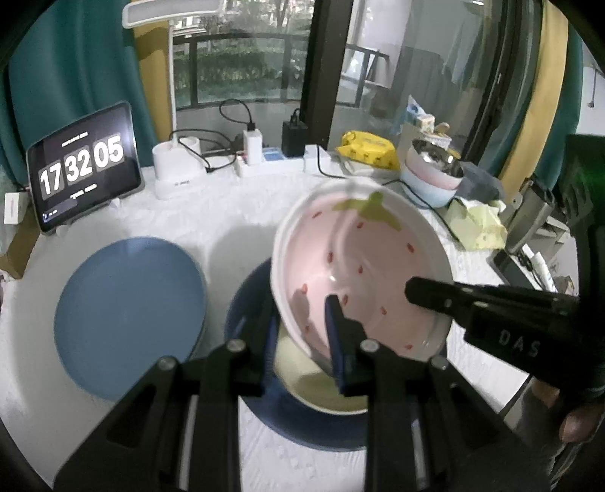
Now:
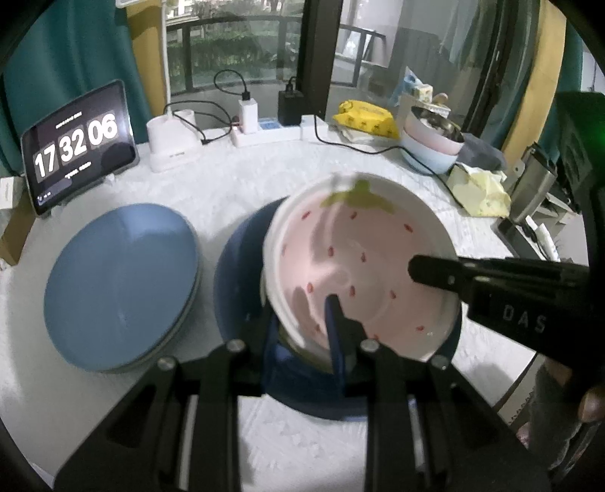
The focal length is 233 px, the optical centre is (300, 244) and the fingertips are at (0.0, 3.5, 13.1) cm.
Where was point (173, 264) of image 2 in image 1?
[180, 300]
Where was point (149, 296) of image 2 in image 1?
[157, 329]
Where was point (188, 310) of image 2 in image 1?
[197, 348]
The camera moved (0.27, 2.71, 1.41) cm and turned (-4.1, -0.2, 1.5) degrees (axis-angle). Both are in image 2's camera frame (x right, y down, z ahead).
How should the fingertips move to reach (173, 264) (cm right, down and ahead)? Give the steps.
In image 1: (180, 300)
Lens distortion: too large to triangulate
Depth by eye ~ 21.4 cm
Right of the camera ~ -13.1 cm
Down from the camera ~ 2.1 cm
From the fingertips = (right, down, depth) - fingertips = (-13.1, 2.1, 21.4) - (0.0, 3.5, 13.1) = (-13.1, -1.4, 8.3) cm
Is that point where the fingertips would close? no
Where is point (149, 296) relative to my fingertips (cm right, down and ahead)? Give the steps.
In image 1: (157, 329)
Lens distortion: too large to triangulate
Depth by eye ~ 18.9 cm
Right of the camera ~ -14.8 cm
Down from the camera ~ 5.1 cm
From the fingertips = (right, down, depth) - fingertips = (-14.8, 5.1, 18.9) - (0.0, 3.5, 13.1) = (-14.8, 1.6, 5.8) cm
Is that point where the fingertips would close? no
